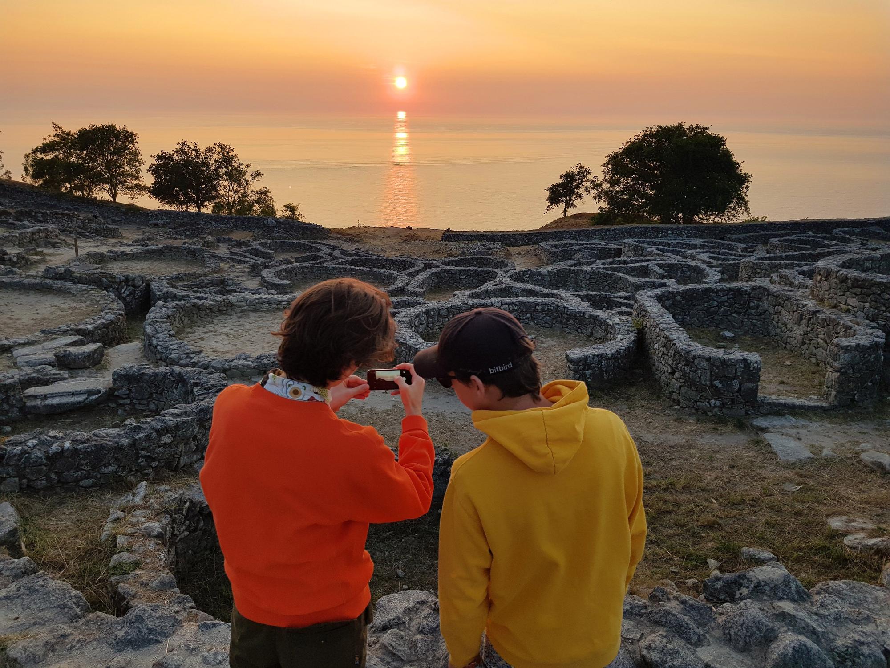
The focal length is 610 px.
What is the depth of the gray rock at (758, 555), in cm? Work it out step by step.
Endpoints: (740, 552), (777, 558)
Actual size ≈ 34.9 cm
Size in pixels = √((777 - 740)² + (558 - 552)²) = 37 px
Depth = focal length × actual size / size in pixels = 610 × 34.9 / 37 = 575.4 cm
